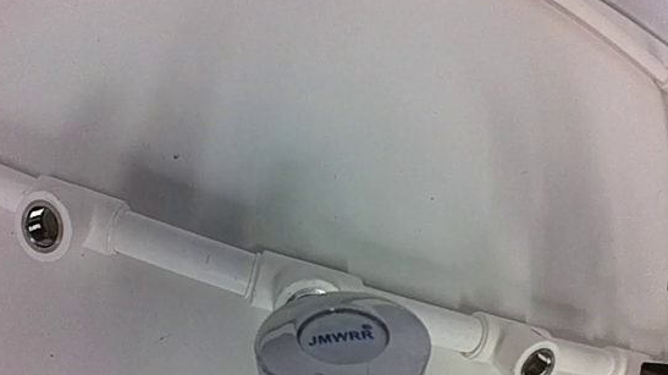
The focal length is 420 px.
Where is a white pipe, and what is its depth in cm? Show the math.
Pixel: (165, 246)
Edges: (176, 272), (189, 232)
Span in pixels = sqrt((189 - 176)^2 + (272 - 232)^2) = 42 px
Real span: about 2.4 cm
Depth = focal length * real span / span in pixels = 420 * 2.4 / 42 = 24.0 cm
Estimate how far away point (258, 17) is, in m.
0.297
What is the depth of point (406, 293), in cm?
28.1
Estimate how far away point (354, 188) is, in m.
0.287
